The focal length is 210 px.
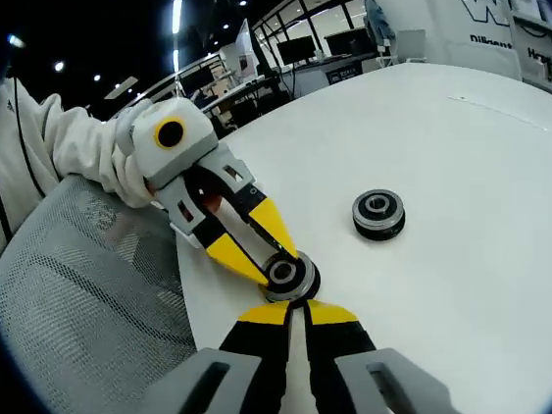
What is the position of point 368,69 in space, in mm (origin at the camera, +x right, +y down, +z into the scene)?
(1013, -1568, 1803)

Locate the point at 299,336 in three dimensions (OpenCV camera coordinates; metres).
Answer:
(0.014, 0.084, 0.115)

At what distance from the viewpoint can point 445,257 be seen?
106 millimetres

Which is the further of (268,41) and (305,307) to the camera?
(268,41)

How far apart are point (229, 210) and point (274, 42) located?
208.00 inches

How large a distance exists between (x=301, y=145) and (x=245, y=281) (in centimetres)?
23.5

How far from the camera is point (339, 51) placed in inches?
97.13

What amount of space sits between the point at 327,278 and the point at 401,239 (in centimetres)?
6.3

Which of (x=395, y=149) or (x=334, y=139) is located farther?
(x=334, y=139)

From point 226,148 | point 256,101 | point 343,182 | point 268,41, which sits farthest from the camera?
point 268,41

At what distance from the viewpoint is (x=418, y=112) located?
274mm

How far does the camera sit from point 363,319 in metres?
0.107

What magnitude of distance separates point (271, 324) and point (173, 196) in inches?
5.39

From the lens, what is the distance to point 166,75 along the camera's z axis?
13.399 feet

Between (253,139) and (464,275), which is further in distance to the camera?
(253,139)

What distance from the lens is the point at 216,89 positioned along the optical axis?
160.59 inches

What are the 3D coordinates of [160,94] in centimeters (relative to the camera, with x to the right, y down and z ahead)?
(-317.6, -296.6, 435.5)

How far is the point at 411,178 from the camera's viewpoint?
0.175 meters

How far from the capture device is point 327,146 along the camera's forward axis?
287 millimetres

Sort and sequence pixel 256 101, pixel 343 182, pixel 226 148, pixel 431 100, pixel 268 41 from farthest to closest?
pixel 268 41 > pixel 256 101 > pixel 431 100 > pixel 343 182 > pixel 226 148

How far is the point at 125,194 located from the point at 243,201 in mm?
199

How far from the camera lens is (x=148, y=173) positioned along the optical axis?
5.78 inches

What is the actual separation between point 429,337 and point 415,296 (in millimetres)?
31
